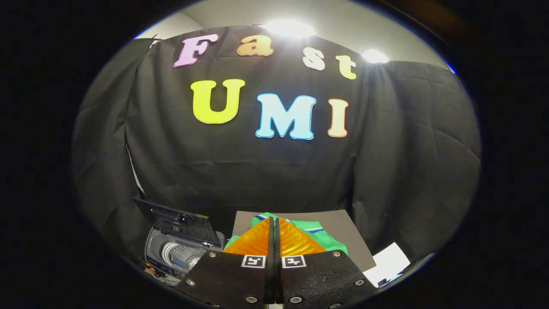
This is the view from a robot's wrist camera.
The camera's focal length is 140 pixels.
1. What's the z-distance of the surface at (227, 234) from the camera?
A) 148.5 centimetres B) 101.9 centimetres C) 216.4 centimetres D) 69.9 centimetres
B) 101.9 centimetres
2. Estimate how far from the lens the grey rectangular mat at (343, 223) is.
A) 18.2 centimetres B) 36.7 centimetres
B) 36.7 centimetres
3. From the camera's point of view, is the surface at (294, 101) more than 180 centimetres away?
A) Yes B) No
B) No
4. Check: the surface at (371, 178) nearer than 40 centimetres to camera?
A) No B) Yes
A) No
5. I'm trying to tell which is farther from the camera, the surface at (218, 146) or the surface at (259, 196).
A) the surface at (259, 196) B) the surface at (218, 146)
A) the surface at (259, 196)
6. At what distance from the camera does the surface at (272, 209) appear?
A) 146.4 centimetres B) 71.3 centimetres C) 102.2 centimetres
C) 102.2 centimetres
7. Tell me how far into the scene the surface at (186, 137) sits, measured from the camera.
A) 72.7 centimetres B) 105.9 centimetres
A) 72.7 centimetres
